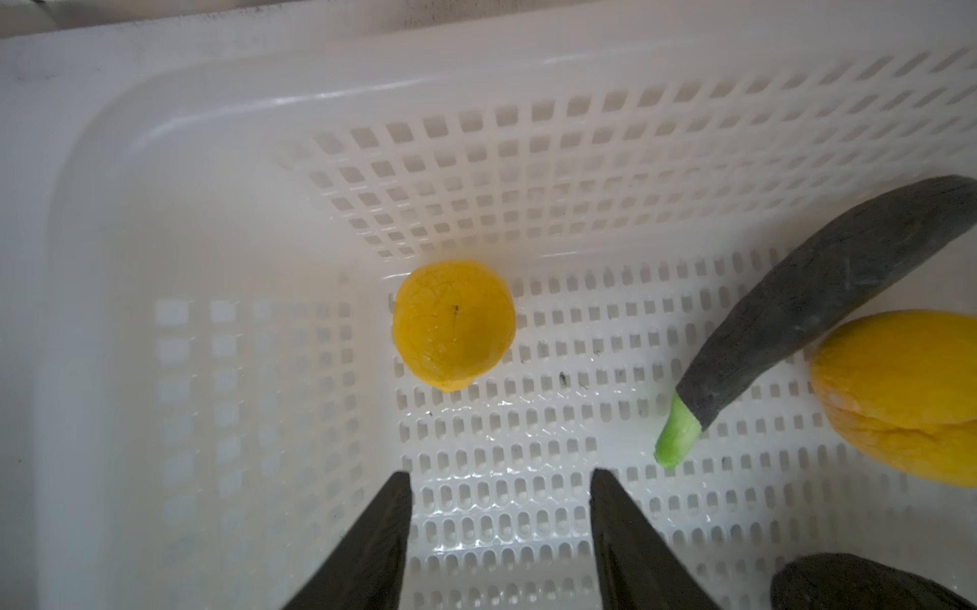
- Self-check: in my camera frame, up or down to aim at the dark green vegetable?
- up
- To line the hand up with the round yellow fruit, how far left or right, and how far up or down?
- left by 16 millimetres and up by 19 millimetres
- I need to center on the dark green vegetable. Shift left or right?
- right
- Along the direction of approach, how far does the dark green vegetable lie ahead of the tips?
- 65 millimetres
